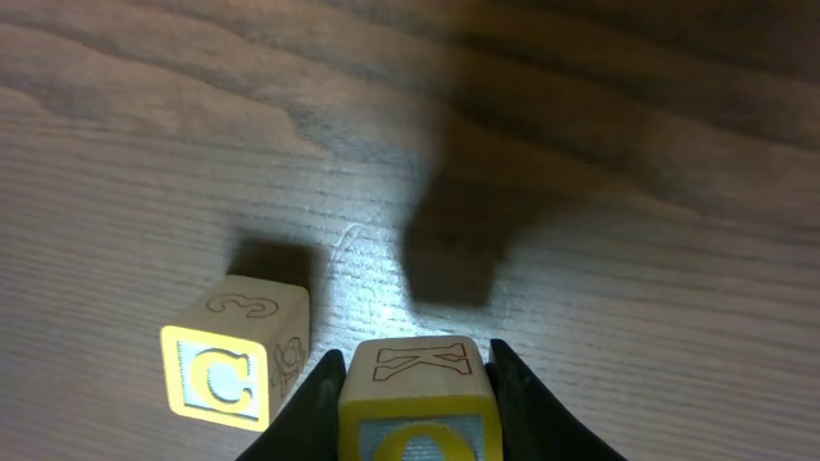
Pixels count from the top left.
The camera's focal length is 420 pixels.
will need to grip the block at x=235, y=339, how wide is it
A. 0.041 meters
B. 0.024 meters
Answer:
A. 0.041 meters
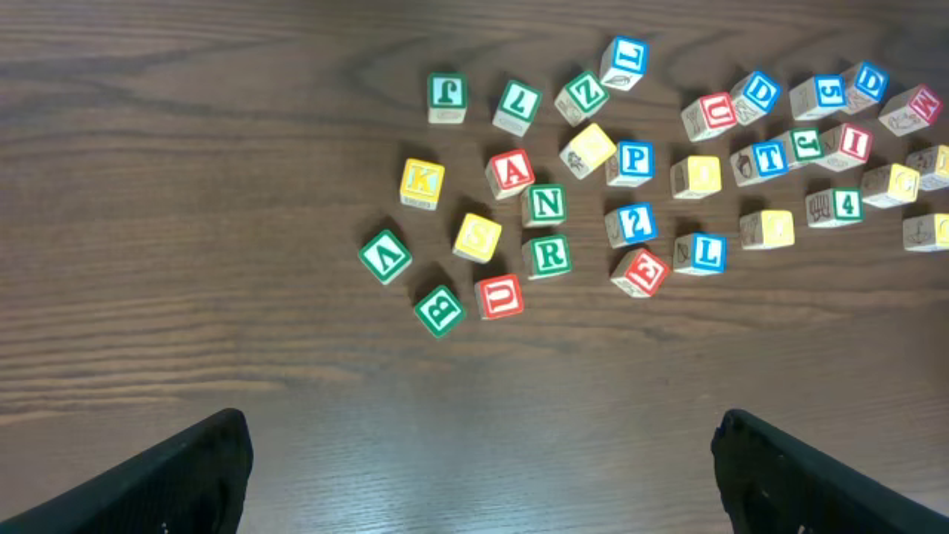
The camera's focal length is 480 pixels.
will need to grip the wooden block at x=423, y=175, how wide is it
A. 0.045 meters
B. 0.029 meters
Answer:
B. 0.029 meters
